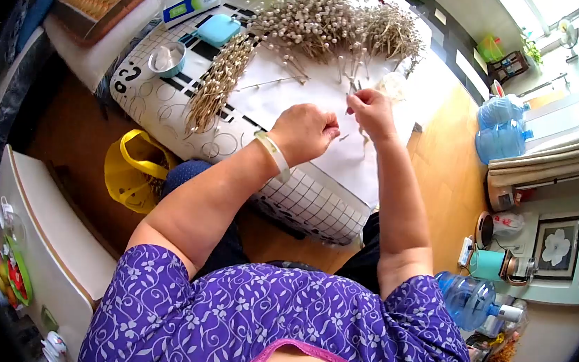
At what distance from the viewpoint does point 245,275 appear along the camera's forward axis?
0.790ft

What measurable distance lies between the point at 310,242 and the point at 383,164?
560 mm

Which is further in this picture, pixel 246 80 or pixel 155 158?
pixel 155 158

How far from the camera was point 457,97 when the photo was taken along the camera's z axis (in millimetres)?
1079

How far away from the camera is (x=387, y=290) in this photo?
0.267m

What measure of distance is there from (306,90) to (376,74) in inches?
7.81

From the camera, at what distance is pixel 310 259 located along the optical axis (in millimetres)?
816

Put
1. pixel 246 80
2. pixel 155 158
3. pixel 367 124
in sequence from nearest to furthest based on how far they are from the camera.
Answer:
pixel 367 124
pixel 246 80
pixel 155 158

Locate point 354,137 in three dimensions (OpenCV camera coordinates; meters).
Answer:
(0.133, -0.089, 0.420)

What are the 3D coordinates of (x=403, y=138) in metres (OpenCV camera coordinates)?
(0.544, -0.198, 0.909)

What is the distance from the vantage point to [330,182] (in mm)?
401

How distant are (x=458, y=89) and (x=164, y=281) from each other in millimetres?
1818

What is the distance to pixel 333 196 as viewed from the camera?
1.314ft

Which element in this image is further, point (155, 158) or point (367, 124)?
point (155, 158)

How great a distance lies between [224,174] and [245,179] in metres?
0.025

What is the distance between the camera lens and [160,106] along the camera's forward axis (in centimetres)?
34.9

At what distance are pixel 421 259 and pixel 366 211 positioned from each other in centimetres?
17.2

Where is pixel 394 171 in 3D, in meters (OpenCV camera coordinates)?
(0.162, -0.014, 0.304)

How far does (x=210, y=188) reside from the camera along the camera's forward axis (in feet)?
0.771

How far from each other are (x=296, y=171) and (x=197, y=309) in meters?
0.282

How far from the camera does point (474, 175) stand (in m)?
1.068

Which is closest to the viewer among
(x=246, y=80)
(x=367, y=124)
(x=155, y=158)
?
(x=367, y=124)
